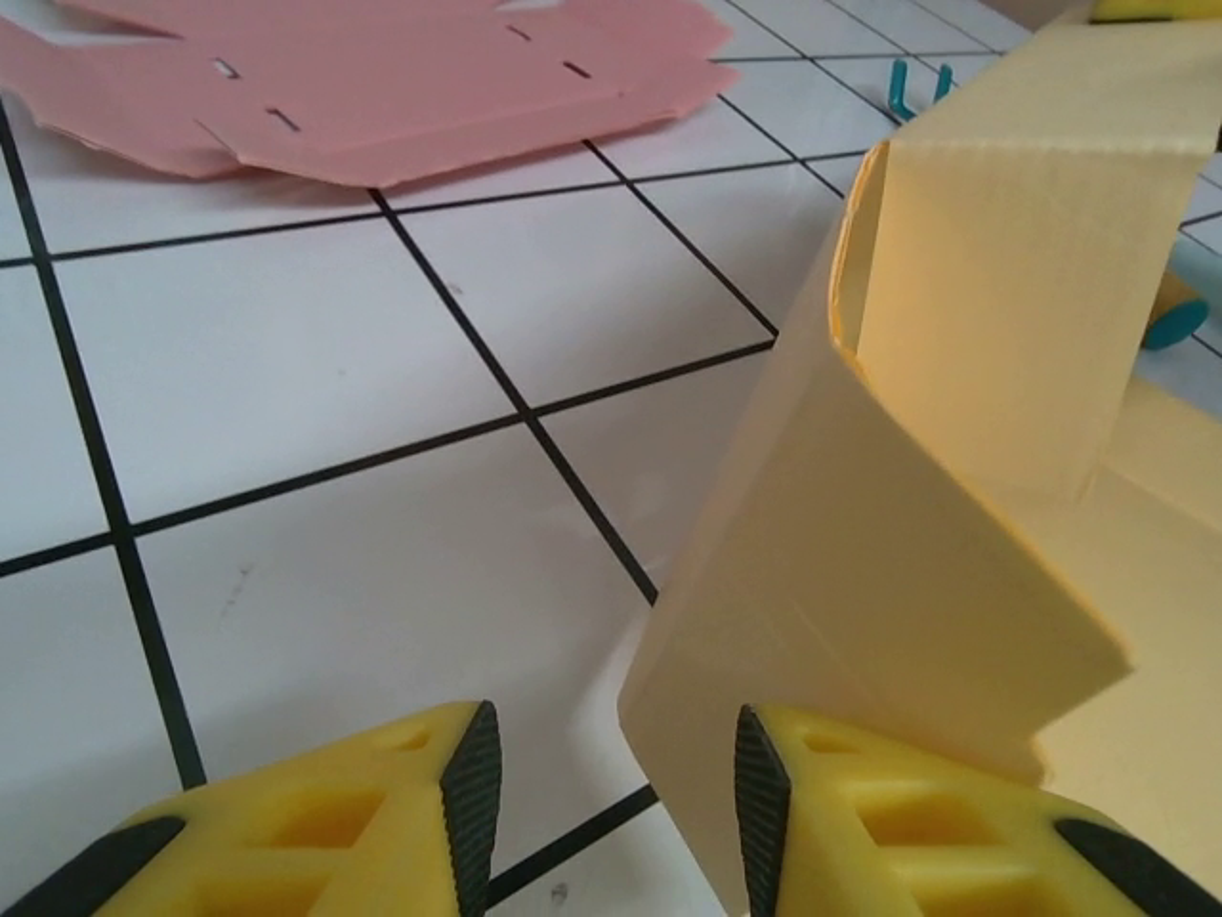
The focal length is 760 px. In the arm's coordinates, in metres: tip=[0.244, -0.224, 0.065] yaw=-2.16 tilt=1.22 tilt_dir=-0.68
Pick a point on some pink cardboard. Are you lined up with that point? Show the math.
Pink cardboard: at (371, 94)
Going straight down, the gripper lands at: (540, 868)
Offset right in the image ≈ -0.088 m
Offset up in the image ≈ 0.274 m
Image right, in the arm's axes = (cos(yaw), sin(yaw)) = (cos(-2.16), sin(-2.16)) = (-0.556, -0.831)
Image up, in the arm's axes = (-sin(yaw), cos(yaw)) = (0.831, -0.556)
Move = offset right × image right + offset up × image up = -0.088 × (-0.556, -0.831) + 0.274 × (0.831, -0.556) = (0.277, -0.079) m
Target = tip + move = (0.244, -0.224) + (0.277, -0.079) = (0.521, -0.303) m
Length of the move = √(0.277² + (-0.079)²) = 0.288 m
Lined up (within 0.02 m)? 0.288 ≥ 0.02, so no
